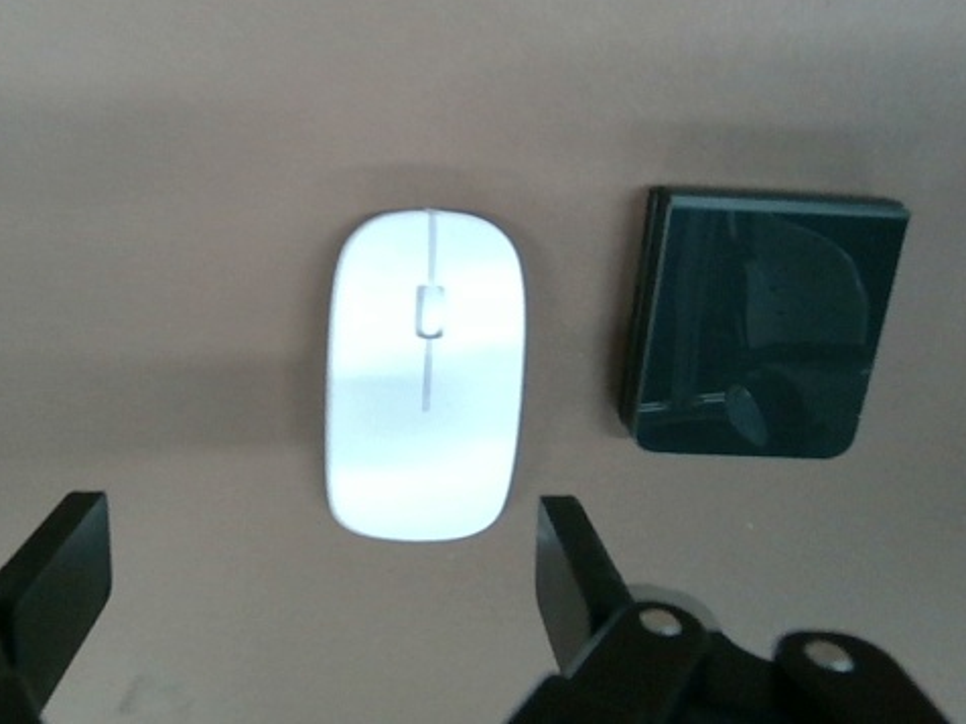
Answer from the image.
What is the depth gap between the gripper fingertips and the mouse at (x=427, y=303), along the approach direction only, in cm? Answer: 6.2
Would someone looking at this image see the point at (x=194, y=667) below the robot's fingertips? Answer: yes
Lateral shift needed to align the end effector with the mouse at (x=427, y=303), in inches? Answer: right 1.0
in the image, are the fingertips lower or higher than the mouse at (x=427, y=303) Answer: lower
